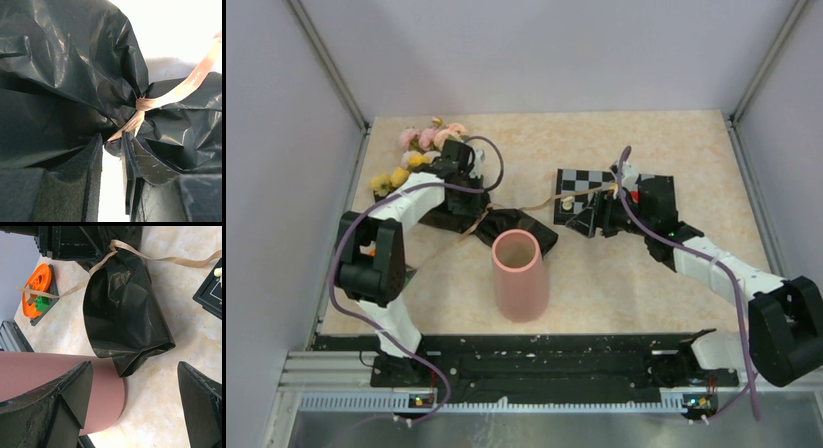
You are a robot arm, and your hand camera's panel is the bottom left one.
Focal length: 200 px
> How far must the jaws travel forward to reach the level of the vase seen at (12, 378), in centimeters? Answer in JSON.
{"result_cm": 2}
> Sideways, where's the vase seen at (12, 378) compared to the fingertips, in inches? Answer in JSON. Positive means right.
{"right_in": -5}
